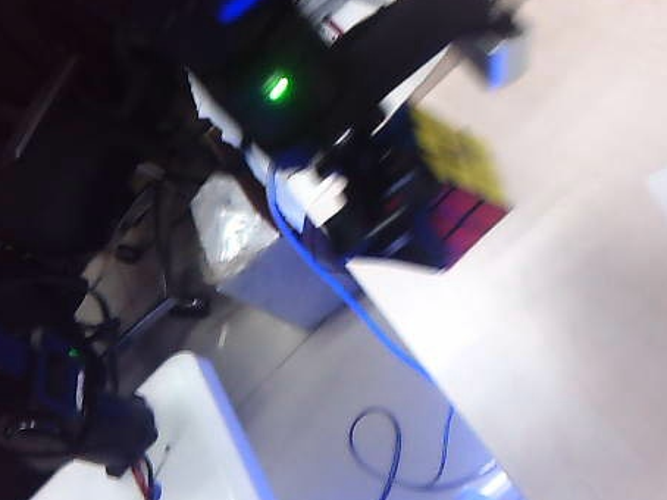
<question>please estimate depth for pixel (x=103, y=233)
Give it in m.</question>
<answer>1.559 meters</answer>
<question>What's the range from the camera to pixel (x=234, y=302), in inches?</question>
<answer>69.4 inches</answer>
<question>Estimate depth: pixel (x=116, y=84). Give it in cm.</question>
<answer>156.8 centimeters</answer>
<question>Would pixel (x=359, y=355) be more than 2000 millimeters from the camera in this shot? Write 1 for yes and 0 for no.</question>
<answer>0</answer>
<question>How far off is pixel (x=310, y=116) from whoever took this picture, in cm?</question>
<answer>28.0 centimeters</answer>
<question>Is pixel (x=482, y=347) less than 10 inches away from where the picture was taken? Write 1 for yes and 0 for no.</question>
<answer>0</answer>
